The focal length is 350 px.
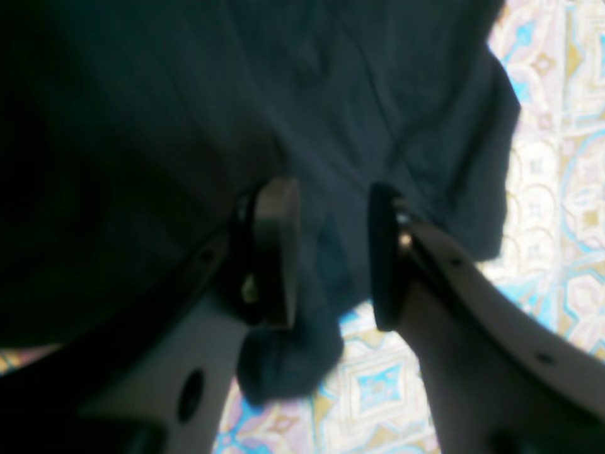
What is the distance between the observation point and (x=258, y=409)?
0.637ft

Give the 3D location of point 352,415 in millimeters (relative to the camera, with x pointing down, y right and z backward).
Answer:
(115, 31, -209)

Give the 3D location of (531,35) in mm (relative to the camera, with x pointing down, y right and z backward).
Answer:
(-115, 138, -197)

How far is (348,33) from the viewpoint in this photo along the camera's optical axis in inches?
6.31

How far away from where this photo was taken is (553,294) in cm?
22.9

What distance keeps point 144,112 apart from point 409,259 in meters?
0.122

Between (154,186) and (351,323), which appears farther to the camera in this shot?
(351,323)

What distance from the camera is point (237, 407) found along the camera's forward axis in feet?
0.627

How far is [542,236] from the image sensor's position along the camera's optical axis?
220 mm

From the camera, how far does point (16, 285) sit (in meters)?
0.144

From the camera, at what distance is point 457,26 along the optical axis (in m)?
0.171

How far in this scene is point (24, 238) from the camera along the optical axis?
14.5cm

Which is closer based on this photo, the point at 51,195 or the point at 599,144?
the point at 51,195

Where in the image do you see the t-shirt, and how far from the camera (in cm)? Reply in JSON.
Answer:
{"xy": [176, 125], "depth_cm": 14.9}

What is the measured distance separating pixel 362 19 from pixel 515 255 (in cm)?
17.1

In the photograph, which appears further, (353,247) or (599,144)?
(599,144)

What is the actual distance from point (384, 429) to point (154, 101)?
223 mm

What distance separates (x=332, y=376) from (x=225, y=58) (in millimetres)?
175
